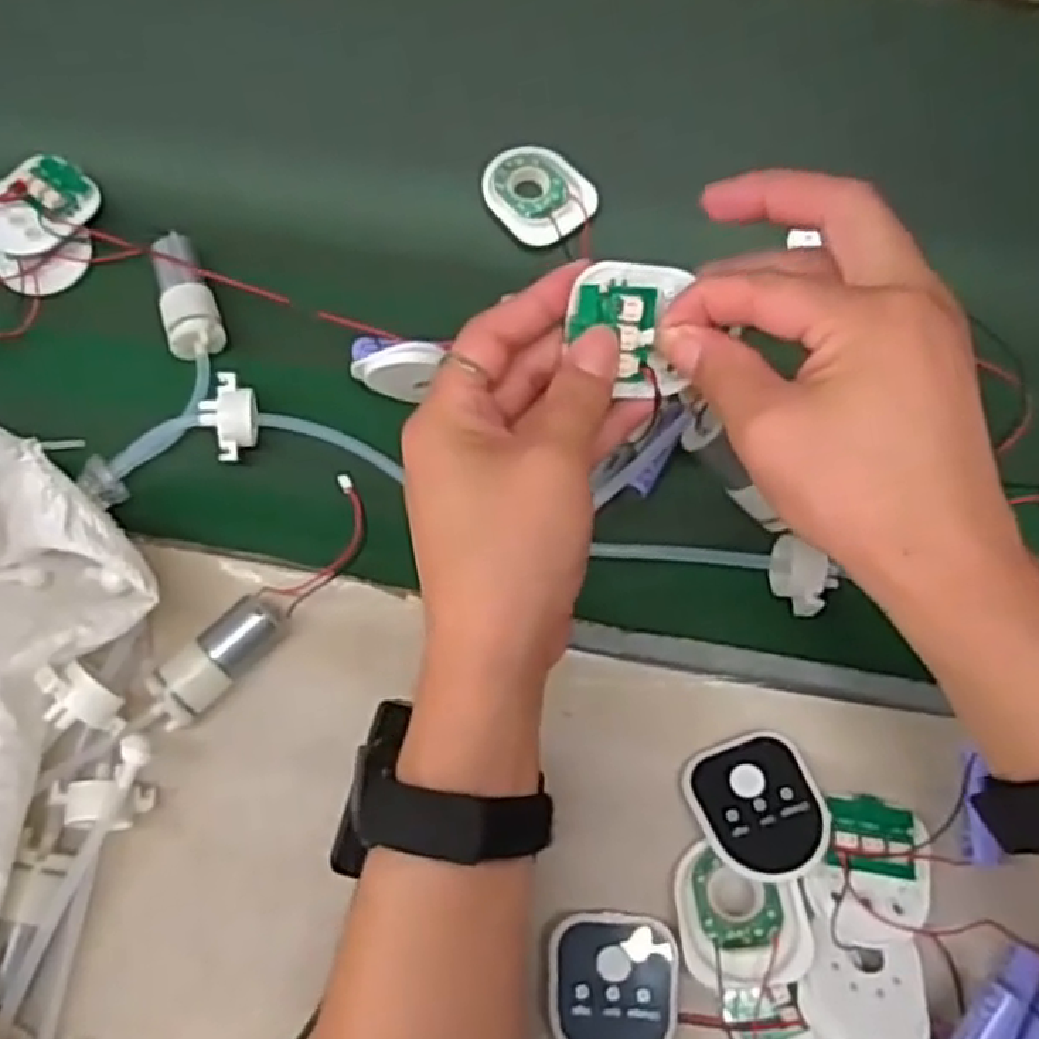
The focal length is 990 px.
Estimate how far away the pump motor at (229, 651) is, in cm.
42.1
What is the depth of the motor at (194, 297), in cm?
48.9
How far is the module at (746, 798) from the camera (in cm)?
39.8
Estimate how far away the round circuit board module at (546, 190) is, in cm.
51.2
